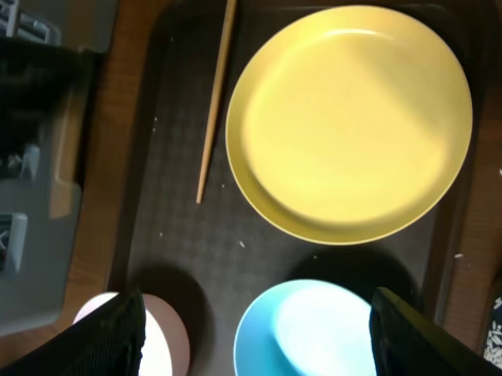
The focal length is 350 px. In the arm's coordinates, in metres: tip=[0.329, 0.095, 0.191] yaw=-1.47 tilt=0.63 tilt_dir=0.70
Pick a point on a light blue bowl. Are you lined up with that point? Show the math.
Light blue bowl: at (302, 337)
Going straight down, the gripper lands at: (348, 253)
Gap right in the image ≈ -0.037 m
Gap up in the image ≈ -0.069 m
Image right, in the arm's axes = (cos(yaw), sin(yaw)) = (cos(-1.47), sin(-1.47)) = (0.101, -0.995)
Image up, in the arm's axes = (-sin(yaw), cos(yaw)) = (0.995, 0.101)
Move = gap right × image right + gap up × image up = -0.037 × (0.101, -0.995) + (-0.069) × (0.995, 0.101) = (-0.072, 0.030) m
Target = tip + move = (0.329, 0.095) + (-0.072, 0.030) = (0.257, 0.125) m
Length of the move = √((-0.072)² + 0.030²) = 0.078 m
Lined up (within 0.02 m)? 0.078 ≥ 0.02, so no
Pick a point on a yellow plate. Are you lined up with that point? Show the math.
Yellow plate: at (349, 124)
Going straight down, the gripper lands at: (348, 253)
Gap right in the image ≈ 0.003 m
Gap up in the image ≈ 0.103 m
Image right, in the arm's axes = (cos(yaw), sin(yaw)) = (cos(-1.47), sin(-1.47)) = (0.101, -0.995)
Image up, in the arm's axes = (-sin(yaw), cos(yaw)) = (0.995, 0.101)
Move = gap right × image right + gap up × image up = 0.003 × (0.101, -0.995) + 0.103 × (0.995, 0.101) = (0.103, 0.007) m
Target = tip + move = (0.329, 0.095) + (0.103, 0.007) = (0.432, 0.102) m
Length of the move = √(0.103² + 0.007²) = 0.103 m
Lined up (within 0.02 m)? 0.103 ≥ 0.02, so no
